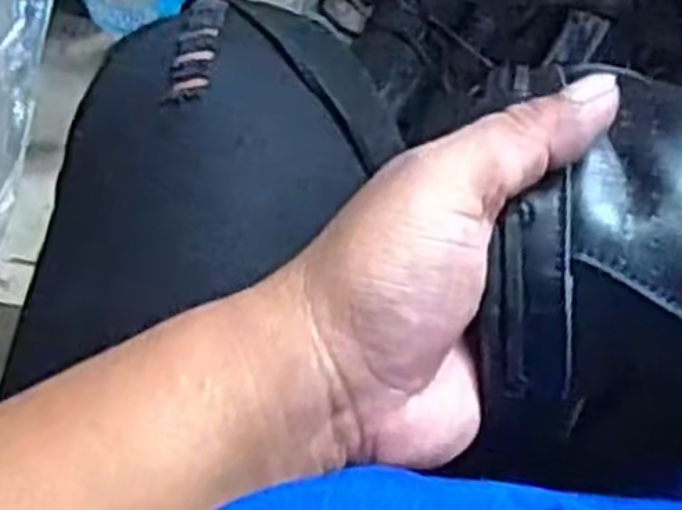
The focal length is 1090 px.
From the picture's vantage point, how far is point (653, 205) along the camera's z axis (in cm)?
29.2

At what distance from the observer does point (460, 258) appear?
10.79 inches

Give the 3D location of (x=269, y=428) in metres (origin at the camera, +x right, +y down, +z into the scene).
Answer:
(-0.017, 0.042, 0.270)

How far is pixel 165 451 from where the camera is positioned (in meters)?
0.26

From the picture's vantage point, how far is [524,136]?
11.09 inches

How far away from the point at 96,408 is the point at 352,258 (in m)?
0.07

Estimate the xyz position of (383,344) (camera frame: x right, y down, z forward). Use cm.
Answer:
(1.1, 2.2, 27.0)

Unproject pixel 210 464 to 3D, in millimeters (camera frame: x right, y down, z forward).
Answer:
(-31, 50, 265)

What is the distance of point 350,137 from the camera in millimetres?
379

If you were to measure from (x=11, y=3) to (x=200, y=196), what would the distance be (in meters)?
0.29

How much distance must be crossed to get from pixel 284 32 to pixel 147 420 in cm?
17.7

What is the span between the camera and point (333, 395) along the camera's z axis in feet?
0.90

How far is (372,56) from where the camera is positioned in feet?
2.52

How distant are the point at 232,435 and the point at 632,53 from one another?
51.9 cm

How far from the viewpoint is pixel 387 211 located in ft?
0.90

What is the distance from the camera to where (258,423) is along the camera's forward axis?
26.9 cm
